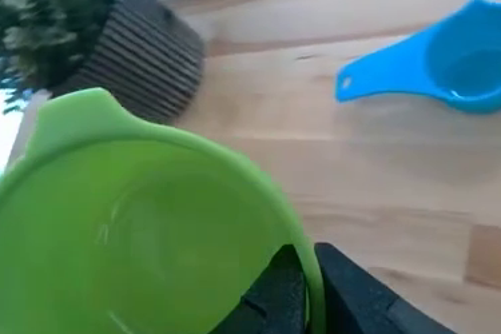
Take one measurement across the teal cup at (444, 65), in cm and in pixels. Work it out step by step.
True size ≈ 6.2 cm
Opposite edges: (426, 29), (468, 111)
Size in pixels = √((468 − 426)² + (111 − 29)²) = 92 px
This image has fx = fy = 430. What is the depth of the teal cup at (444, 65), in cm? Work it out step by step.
Depth = focal length × true size / size in pixels = 430 × 6.2 / 92 = 29.0 cm
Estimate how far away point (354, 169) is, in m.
0.329
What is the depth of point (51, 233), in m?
0.122
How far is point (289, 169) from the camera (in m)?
0.364
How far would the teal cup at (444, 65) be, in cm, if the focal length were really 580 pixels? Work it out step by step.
Depth = focal length × true size / size in pixels = 580 × 6.2 / 92 = 39.1 cm
